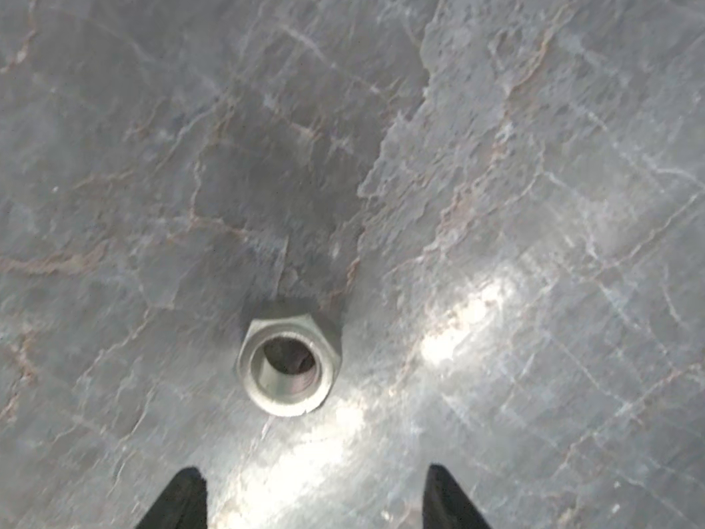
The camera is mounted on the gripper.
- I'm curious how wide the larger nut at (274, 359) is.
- 0.9 inches.
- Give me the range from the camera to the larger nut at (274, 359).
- 4.6 inches.
